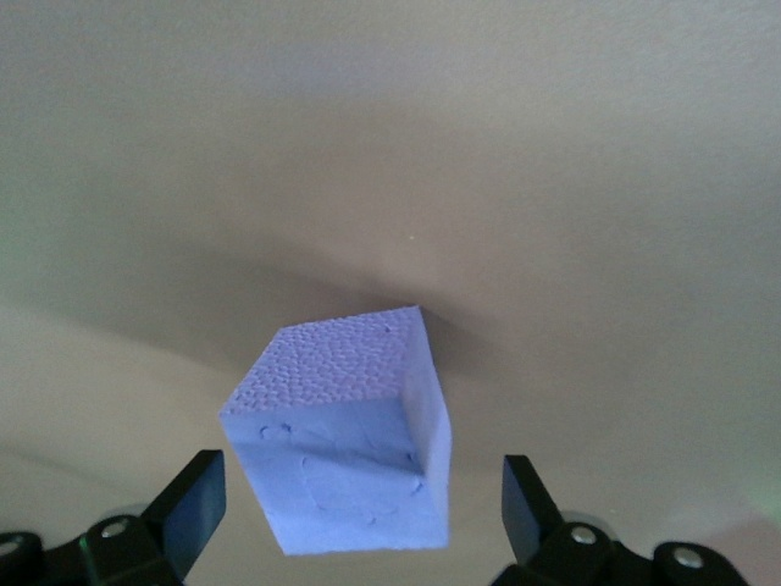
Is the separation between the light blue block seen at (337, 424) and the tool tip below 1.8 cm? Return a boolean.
False

